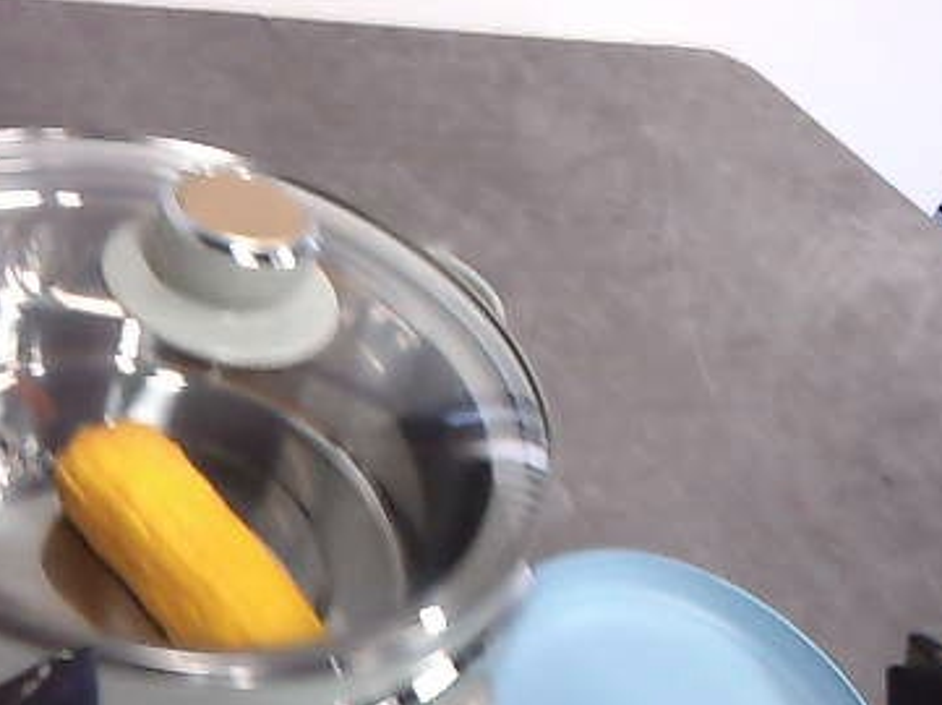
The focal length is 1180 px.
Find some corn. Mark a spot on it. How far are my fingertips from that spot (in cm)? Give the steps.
Where the fingertips would meet: pixel (498, 679), depth ~ 13.3 cm
Corn: pixel (147, 510), depth ~ 39.1 cm
Forward = object depth - fingertip depth = 39.1 - 13.3 = 25.8 cm
Right of the fingertips ~ -11.6 cm
Down from the fingertips ~ -0.4 cm
Distance = sqrt(forward**2 + right**2 + down**2) = sqrt(25.8**2 + (-11.6)**2 + (-0.4)**2) = 28.3 cm
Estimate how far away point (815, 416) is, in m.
0.748
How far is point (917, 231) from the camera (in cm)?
103.3
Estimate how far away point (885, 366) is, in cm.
83.3
